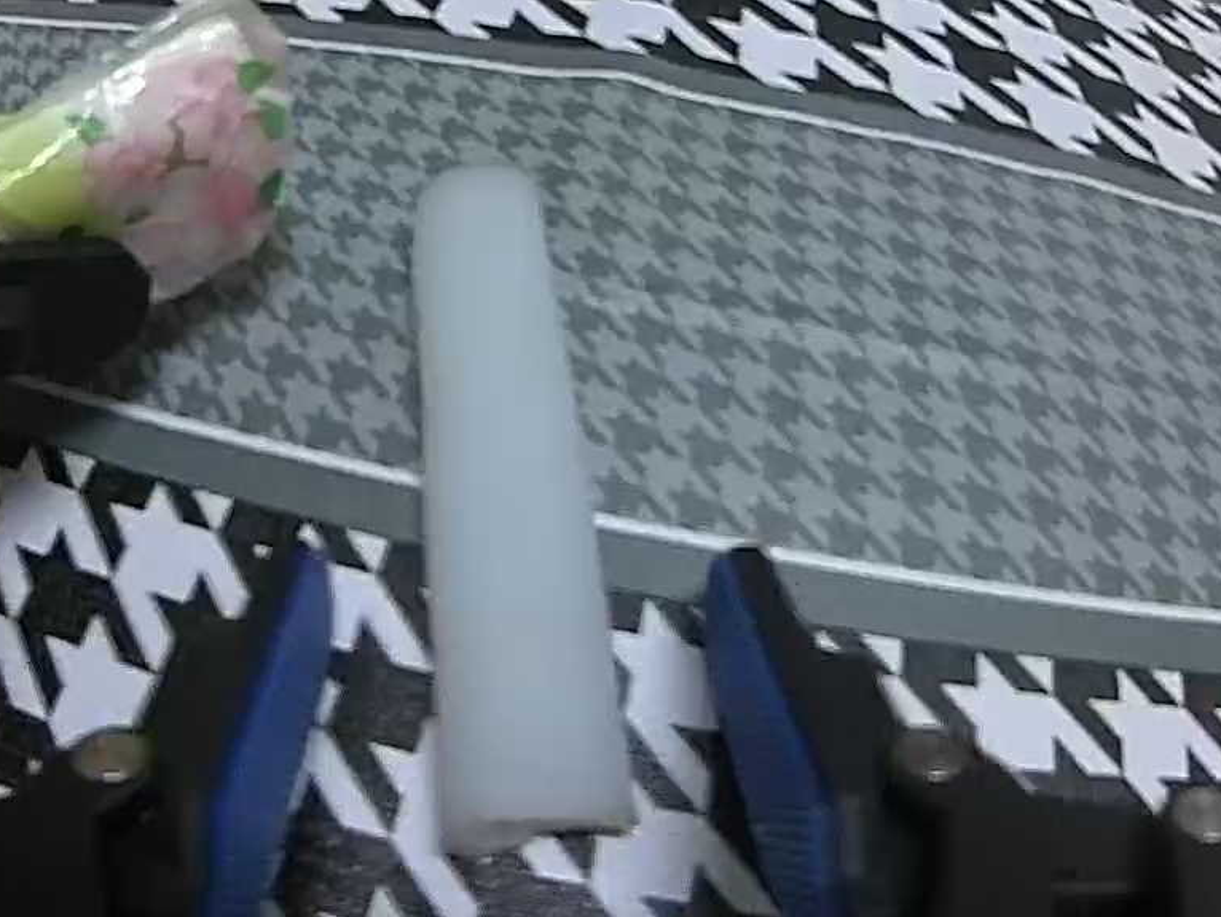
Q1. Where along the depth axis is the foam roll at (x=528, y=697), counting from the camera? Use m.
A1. about 0.108 metres

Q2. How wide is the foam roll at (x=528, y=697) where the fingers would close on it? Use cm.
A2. about 2.2 centimetres

